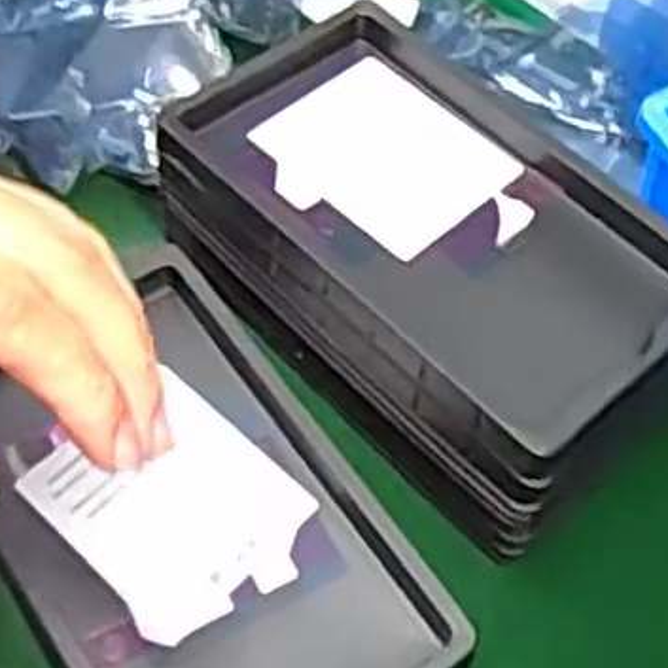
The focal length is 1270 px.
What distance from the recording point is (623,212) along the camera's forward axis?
380 mm

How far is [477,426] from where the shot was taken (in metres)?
0.33

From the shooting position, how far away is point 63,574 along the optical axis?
1.185 ft

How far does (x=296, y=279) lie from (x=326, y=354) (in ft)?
0.08

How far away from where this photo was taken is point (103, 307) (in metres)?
0.27

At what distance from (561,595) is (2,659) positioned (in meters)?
0.15

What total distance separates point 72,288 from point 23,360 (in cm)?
2.0

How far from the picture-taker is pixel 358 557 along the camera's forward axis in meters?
0.37

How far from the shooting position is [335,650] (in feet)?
1.16

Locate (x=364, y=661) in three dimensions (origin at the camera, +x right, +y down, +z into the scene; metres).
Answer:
(0.009, 0.086, 0.350)

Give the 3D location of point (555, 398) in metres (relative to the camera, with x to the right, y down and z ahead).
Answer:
(0.058, 0.016, 0.330)

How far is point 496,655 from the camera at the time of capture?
36.0 centimetres

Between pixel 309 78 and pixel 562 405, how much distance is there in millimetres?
148

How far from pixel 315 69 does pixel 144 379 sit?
0.17 metres

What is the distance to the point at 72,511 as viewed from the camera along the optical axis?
0.38 m

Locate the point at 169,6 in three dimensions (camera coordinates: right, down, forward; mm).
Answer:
(-63, -125, 476)

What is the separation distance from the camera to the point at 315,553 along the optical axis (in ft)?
1.21
